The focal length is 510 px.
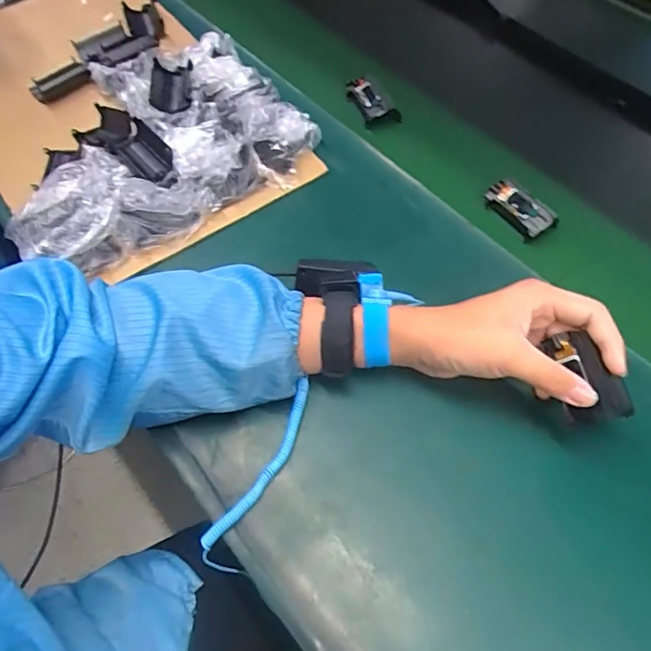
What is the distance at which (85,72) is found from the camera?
0.607 metres

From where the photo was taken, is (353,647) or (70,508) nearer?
(353,647)

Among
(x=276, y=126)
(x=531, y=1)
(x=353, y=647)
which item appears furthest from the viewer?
(x=531, y=1)

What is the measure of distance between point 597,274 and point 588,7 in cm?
87.3

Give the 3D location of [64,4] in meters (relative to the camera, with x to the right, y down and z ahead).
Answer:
(-0.372, -0.456, 0.728)

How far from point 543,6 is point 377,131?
73.0cm

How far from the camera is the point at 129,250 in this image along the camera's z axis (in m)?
0.496

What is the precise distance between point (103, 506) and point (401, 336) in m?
0.923

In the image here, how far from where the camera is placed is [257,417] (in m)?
0.422

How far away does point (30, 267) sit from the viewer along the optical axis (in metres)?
0.371

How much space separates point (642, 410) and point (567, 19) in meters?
1.010

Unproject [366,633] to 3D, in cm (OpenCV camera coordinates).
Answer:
(2.8, 20.9, 34.8)

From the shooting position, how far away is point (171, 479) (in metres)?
1.089

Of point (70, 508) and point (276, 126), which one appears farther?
point (70, 508)

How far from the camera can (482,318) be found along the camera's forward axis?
38.3 centimetres

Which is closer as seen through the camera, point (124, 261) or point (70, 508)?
point (124, 261)

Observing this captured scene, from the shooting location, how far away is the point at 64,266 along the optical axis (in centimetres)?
37.0

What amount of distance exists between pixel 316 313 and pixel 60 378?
0.618ft

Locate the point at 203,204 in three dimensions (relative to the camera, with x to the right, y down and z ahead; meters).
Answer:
(-0.122, -0.120, 0.509)

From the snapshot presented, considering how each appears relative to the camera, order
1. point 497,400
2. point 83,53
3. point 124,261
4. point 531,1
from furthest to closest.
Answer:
point 531,1
point 83,53
point 124,261
point 497,400

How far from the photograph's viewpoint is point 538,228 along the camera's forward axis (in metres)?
0.510

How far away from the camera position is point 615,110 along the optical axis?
0.643 meters

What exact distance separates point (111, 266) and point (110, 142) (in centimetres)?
15.5
